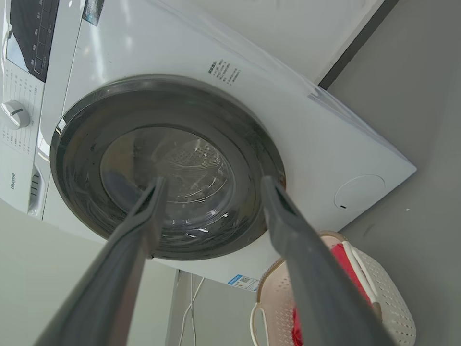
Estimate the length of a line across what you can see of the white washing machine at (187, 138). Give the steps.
Actual size ≈ 82.8 cm
Edge pixels: (3, 79), (377, 200)
Size in pixels = sqrt((377 - 3)^2 + (200 - 79)^2) = 393 px
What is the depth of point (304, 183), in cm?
52.4
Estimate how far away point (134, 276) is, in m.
0.073
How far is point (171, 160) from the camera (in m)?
0.547
